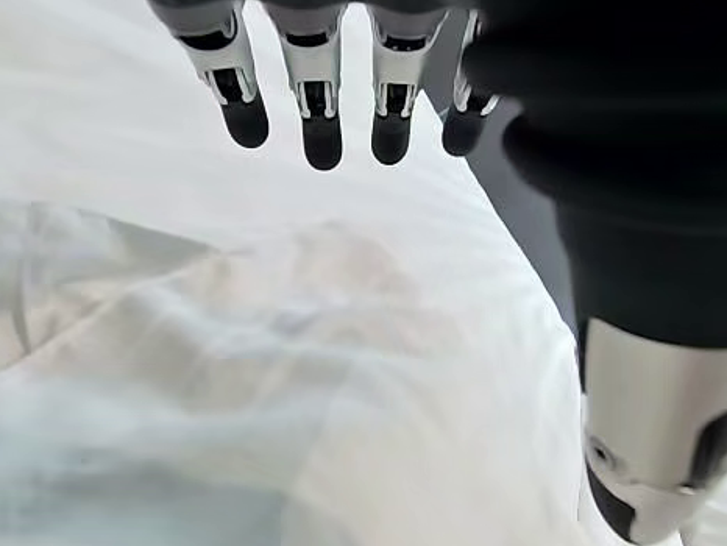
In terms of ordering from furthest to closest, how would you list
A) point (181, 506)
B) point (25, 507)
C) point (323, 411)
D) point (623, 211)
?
point (323, 411)
point (181, 506)
point (25, 507)
point (623, 211)

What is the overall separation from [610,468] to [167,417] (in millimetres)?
126

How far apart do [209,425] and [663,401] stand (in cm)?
13.5

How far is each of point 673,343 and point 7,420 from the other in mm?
147

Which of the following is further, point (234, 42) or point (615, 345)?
point (234, 42)

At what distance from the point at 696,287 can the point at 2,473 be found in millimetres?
148

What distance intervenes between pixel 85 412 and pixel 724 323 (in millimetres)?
151

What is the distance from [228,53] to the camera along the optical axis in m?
0.134

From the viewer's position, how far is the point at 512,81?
59mm

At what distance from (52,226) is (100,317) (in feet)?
0.115

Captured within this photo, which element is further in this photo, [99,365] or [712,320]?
[99,365]

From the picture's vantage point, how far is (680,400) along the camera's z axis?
0.239ft

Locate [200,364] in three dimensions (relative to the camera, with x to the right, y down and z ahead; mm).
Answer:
(-56, 31, 173)

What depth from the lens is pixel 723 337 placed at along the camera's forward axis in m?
0.064

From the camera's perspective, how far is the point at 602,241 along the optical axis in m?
0.064

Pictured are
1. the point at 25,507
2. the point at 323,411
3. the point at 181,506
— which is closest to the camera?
the point at 25,507

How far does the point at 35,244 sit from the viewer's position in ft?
0.519

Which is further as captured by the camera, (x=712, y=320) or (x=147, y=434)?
(x=147, y=434)

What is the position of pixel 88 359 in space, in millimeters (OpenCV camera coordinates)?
(-81, 25, 150)

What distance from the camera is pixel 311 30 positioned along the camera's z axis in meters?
0.124

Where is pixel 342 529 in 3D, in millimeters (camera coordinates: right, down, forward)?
(-7, 94, 183)

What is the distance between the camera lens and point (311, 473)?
184mm

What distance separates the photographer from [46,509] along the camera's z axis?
0.122 metres
